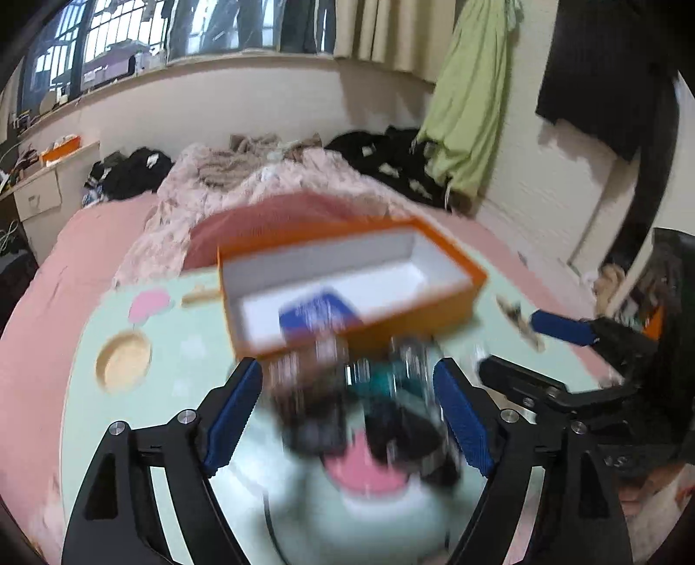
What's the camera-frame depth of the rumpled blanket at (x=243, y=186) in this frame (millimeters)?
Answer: 596
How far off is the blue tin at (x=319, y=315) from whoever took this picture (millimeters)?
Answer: 240
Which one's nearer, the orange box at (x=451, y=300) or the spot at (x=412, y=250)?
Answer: orange box at (x=451, y=300)
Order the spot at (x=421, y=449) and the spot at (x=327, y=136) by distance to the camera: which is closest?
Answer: spot at (x=421, y=449)
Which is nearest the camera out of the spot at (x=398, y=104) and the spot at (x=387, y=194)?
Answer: spot at (x=387, y=194)
